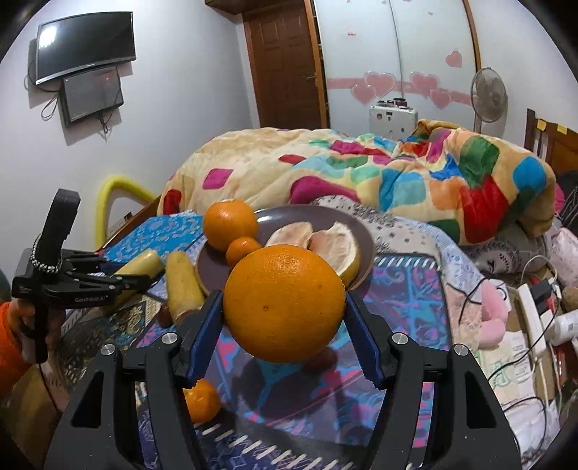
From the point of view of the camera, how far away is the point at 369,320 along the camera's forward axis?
0.279 ft

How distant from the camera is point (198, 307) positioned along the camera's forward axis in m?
0.170

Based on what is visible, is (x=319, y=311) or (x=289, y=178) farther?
(x=289, y=178)

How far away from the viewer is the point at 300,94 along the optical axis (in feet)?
7.221

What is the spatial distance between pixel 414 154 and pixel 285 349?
98.0 centimetres

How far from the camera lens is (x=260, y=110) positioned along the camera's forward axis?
2.474 m

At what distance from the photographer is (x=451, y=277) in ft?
1.082

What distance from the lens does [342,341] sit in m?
0.159

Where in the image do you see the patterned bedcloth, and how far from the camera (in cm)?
(397, 289), 18.8 cm

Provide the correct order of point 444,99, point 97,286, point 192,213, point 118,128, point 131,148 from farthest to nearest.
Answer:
point 444,99 > point 131,148 > point 118,128 > point 192,213 > point 97,286

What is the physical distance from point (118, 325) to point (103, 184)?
4.028ft

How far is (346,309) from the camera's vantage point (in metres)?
0.104

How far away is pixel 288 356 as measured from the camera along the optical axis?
0.310 feet

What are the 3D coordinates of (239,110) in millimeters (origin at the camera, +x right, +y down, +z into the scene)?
(-503, -1502, 2267)

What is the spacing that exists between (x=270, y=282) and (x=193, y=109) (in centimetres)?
202.6

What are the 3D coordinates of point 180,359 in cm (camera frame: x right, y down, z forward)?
(-3.6, 4.3, 6.6)

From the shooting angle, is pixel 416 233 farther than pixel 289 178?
No

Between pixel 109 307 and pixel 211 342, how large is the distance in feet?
0.704
